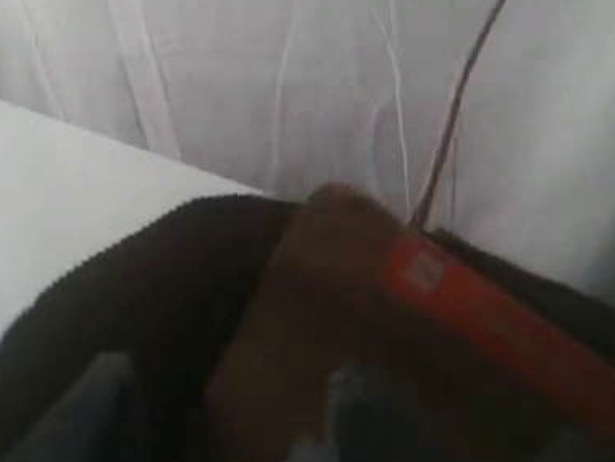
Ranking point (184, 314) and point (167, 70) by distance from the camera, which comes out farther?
Point (167, 70).
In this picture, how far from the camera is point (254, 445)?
Approximately 217 millimeters.
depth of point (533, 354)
Approximately 187 millimeters.
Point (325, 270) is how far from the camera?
Approximately 203 millimeters.
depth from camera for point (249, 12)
Approximately 745 millimeters.
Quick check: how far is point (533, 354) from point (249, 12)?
Approximately 614 millimeters.
